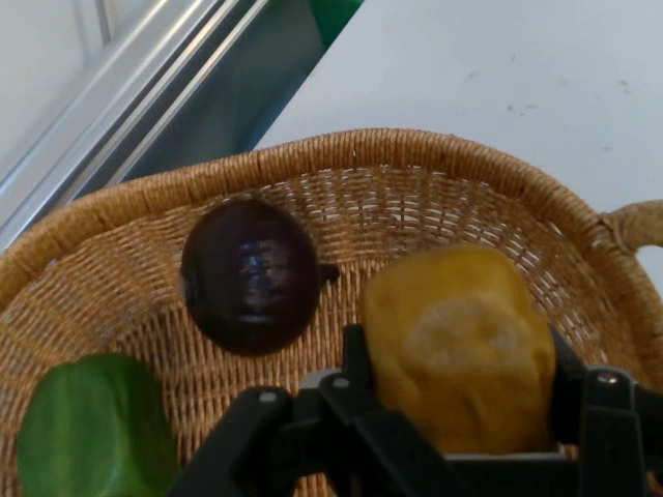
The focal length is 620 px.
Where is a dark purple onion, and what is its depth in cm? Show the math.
Position in the image: (252, 275)
Edge pixels: (190, 232), (310, 321)
Span in the image = sqrt((310 - 190)^2 + (321 - 232)^2) = 149 px
Actual span: about 7.6 cm
Depth = focal length * actual span / span in the image = 620 * 7.6 / 149 = 31.6 cm
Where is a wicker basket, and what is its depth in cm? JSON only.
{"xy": [414, 154], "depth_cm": 32.5}
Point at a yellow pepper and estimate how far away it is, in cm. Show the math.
Position in the image: (461, 346)
Edge pixels: (370, 356), (553, 344)
Span in the image = sqrt((553 - 370)^2 + (356 - 344)^2) = 183 px
Actual span: about 4.5 cm
Depth = focal length * actual span / span in the image = 620 * 4.5 / 183 = 15.2 cm
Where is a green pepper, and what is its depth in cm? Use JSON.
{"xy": [93, 430], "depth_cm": 29.1}
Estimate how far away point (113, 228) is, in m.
0.348
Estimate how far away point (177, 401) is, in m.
0.353
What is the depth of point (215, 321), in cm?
30.5
